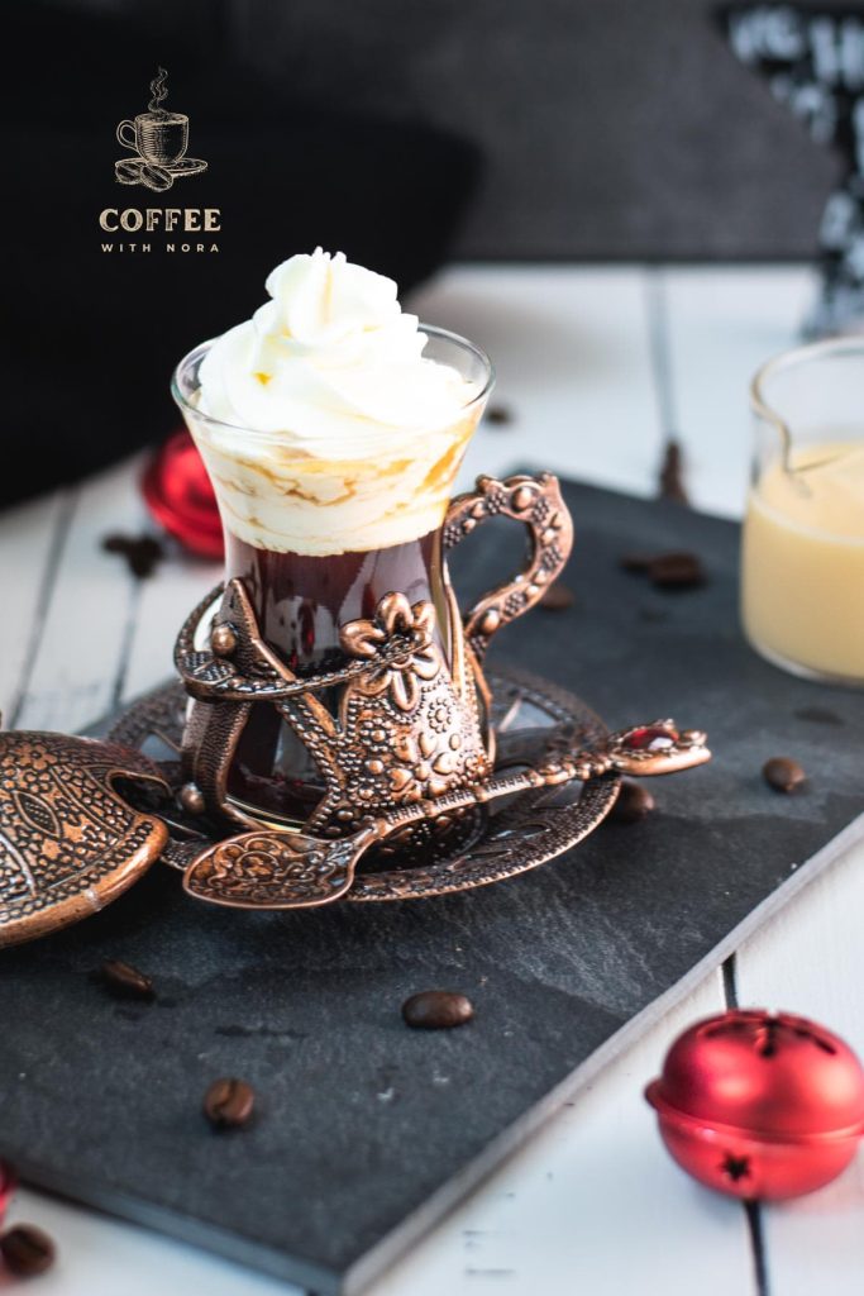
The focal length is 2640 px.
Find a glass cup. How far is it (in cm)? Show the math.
Position in the image: (328, 551)
Endpoints: (251, 815), (421, 325)
Apparent size = √((421 - 251)² + (815 - 325)²) = 519 px
Physical size ≈ 11.4 cm
Distance from the camera = focal length · physical size / apparent size = 2640 · 11.4 / 519 = 58.0 cm
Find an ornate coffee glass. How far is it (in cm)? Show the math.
Position in the image: (347, 618)
Endpoints: (281, 824), (440, 330)
Apparent size = √((440 - 281)² + (824 - 330)²) = 519 px
Physical size ≈ 11.5 cm
Distance from the camera = focal length · physical size / apparent size = 2640 · 11.5 / 519 = 58.5 cm
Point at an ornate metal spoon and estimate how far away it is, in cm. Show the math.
Position in the image: (334, 861)
Endpoints: (191, 892), (700, 733)
Apparent size = √((700 - 191)² + (892 - 733)²) = 533 px
Physical size ≈ 11.7 cm
Distance from the camera = focal length · physical size / apparent size = 2640 · 11.7 / 533 = 58.0 cm
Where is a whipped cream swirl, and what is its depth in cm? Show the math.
Position in the image: (329, 414)
Endpoints: (304, 256), (349, 548)
Apparent size = √((349 - 304)² + (548 - 256)²) = 295 px
Physical size ≈ 6.3 cm
Distance from the camera = focal length · physical size / apparent size = 2640 · 6.3 / 295 = 56.4 cm
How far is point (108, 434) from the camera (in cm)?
84.7
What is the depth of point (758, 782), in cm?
65.2
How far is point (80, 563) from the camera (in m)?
0.806
